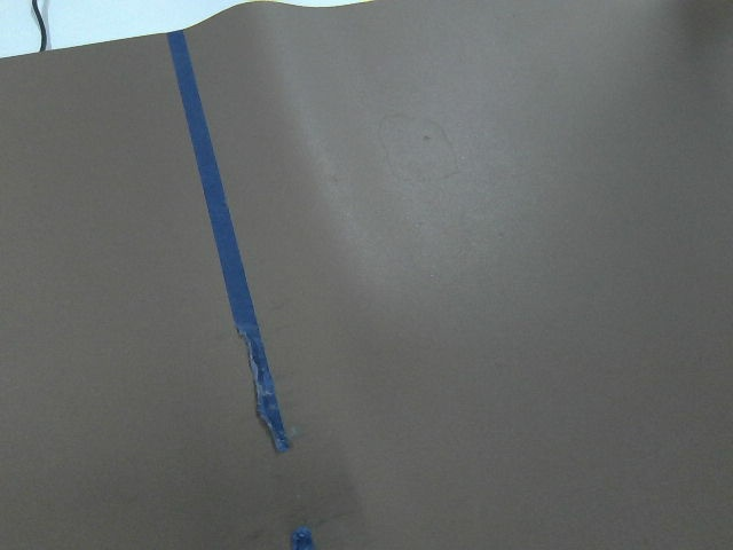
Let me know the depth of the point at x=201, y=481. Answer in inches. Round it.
Roughly 9 inches from the viewpoint.
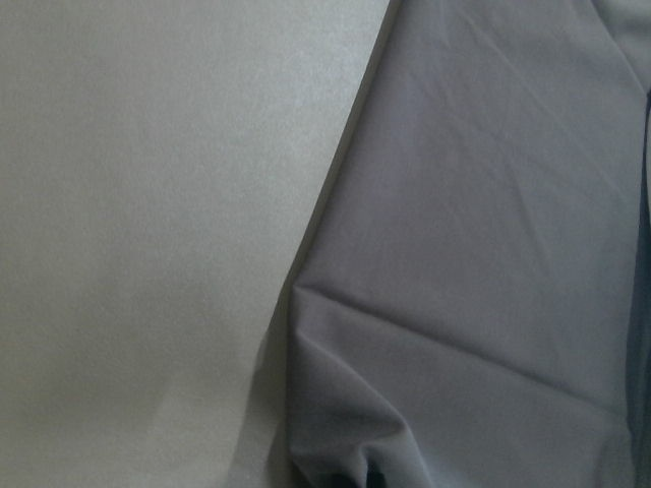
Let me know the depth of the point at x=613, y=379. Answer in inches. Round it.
Roughly 13 inches from the viewpoint.
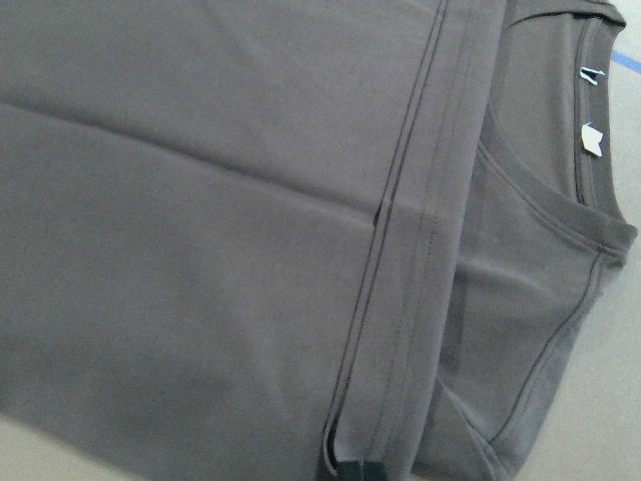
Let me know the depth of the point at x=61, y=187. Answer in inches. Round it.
Roughly 8 inches from the viewpoint.
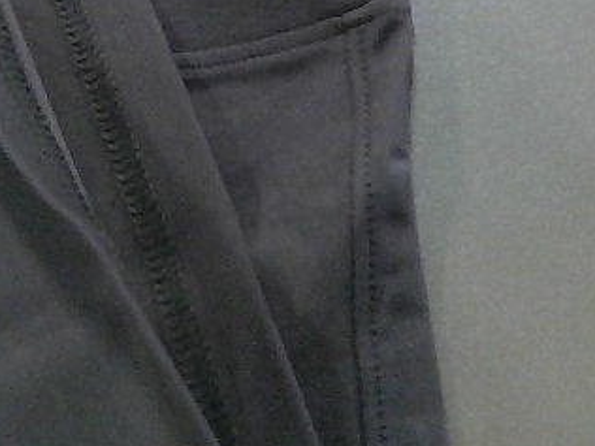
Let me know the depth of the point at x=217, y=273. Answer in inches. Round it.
Roughly 7 inches from the viewpoint.
